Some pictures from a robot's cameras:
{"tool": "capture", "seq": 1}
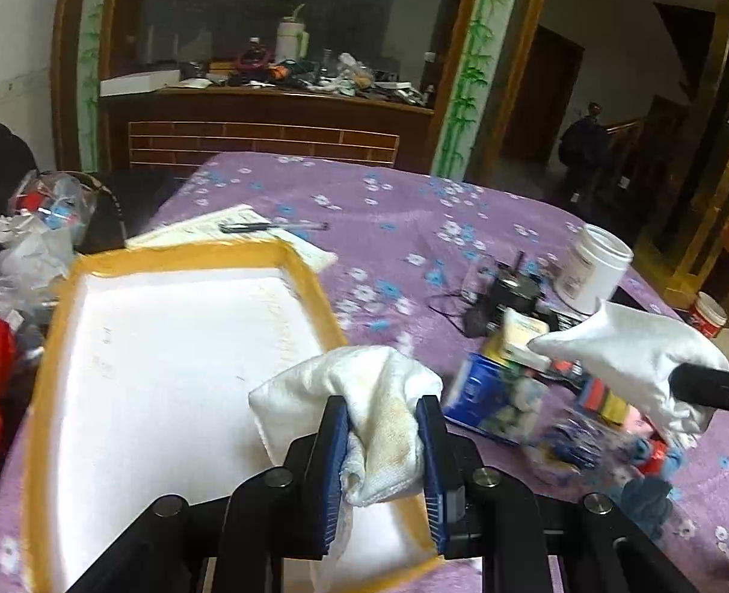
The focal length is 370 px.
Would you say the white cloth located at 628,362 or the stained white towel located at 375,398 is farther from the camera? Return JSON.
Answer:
{"answer": "white cloth"}
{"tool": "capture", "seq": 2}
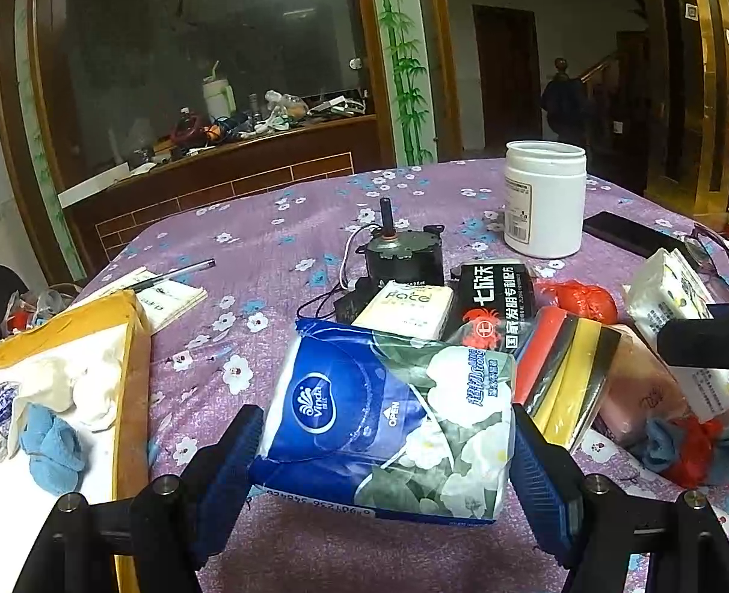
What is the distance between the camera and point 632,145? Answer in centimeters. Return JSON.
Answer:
{"answer_cm": 226.8}
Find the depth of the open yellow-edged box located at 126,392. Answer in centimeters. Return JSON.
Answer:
{"answer_cm": 18.3}
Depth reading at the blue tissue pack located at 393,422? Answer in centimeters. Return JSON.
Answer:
{"answer_cm": 9.6}
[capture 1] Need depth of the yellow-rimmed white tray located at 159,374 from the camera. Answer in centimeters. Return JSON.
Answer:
{"answer_cm": 25.2}
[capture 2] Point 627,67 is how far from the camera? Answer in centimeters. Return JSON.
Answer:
{"answer_cm": 214.9}
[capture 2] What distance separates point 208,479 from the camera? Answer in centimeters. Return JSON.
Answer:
{"answer_cm": 7.3}
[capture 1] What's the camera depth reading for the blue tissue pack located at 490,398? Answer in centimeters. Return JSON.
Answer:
{"answer_cm": 26.6}
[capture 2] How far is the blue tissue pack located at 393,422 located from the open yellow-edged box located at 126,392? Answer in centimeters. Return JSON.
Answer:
{"answer_cm": 17.5}
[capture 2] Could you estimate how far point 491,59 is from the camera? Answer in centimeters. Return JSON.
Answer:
{"answer_cm": 376.0}
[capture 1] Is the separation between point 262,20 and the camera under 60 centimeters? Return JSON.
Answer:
{"answer": false}
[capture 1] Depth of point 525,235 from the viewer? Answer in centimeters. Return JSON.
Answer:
{"answer_cm": 62.4}
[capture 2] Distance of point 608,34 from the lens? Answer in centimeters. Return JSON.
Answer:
{"answer_cm": 313.0}
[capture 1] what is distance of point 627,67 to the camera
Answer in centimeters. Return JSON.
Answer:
{"answer_cm": 338.0}
